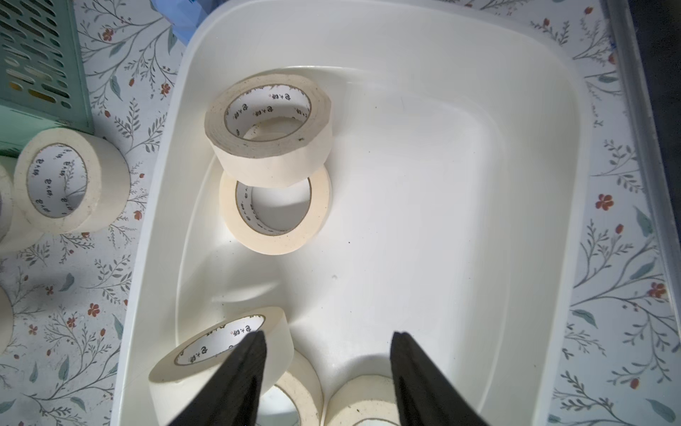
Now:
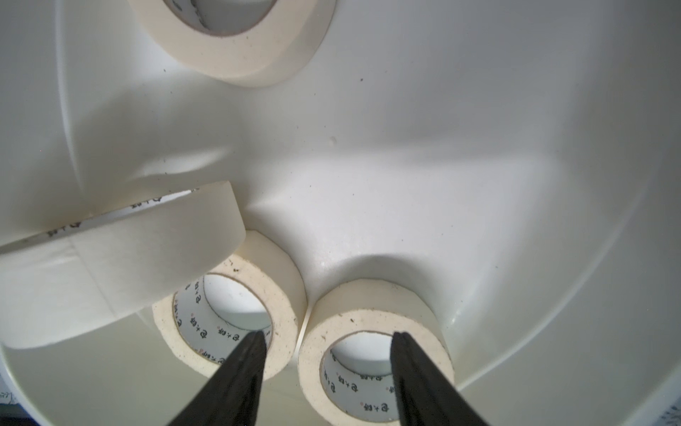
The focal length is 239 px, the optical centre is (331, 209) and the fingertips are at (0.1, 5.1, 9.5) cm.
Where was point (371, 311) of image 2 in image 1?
[371, 401]
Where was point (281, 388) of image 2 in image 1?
out of view
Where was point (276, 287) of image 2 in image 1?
[302, 387]
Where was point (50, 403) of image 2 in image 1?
out of view
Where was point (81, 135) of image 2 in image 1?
[183, 290]
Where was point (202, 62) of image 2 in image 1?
[261, 248]
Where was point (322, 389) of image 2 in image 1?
out of view
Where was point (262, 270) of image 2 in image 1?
[292, 374]
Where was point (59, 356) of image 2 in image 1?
out of view
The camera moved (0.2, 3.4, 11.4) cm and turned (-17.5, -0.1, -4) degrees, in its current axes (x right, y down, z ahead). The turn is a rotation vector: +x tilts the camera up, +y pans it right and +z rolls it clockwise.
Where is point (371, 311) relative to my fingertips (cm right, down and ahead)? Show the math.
Match in image 1: (371, 401)
Lens distortion: small, but non-square pixels can throw off triangulation
Depth by eye ≈ 16.9 cm
Right of the camera ≈ 2.8 cm
Down from the camera ≈ 6.7 cm
Offset = (right, down, depth) − fingertips = (2.8, 6.7, 16.9) − (0.1, 5.1, 9.5) = (2.7, 1.6, 7.4) cm
Is that point where the fingertips would close? no
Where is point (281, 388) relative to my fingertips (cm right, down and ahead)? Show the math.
Match in image 1: out of view, so can't triangulate
Depth by eye ≈ 23.2 cm
Right of the camera ≈ -4.9 cm
Down from the camera ≈ 16.2 cm
Offset = (right, down, depth) − fingertips = (-4.9, 16.2, 23.2) − (0.1, 5.1, 9.5) = (-5.0, 11.1, 13.7) cm
Is that point where the fingertips would close? no
